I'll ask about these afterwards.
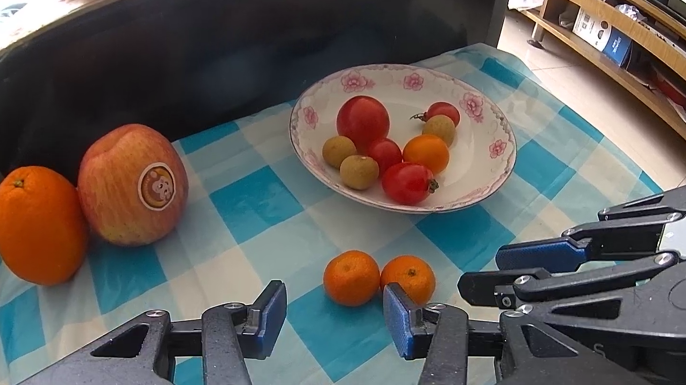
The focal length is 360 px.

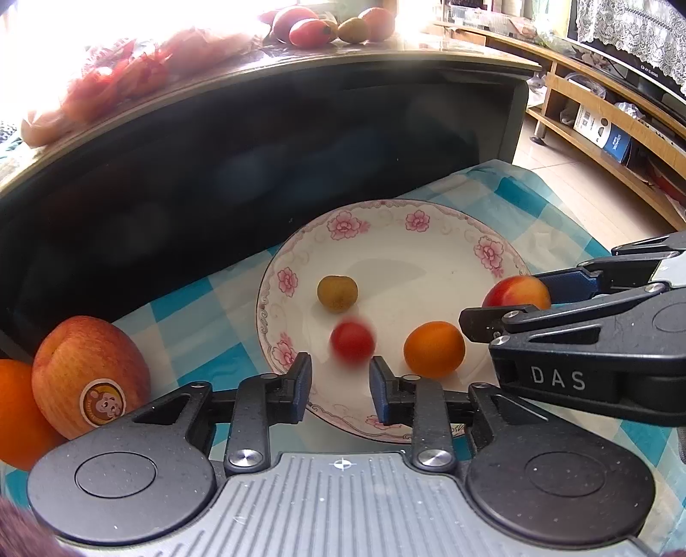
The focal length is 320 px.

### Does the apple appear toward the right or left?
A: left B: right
B: right

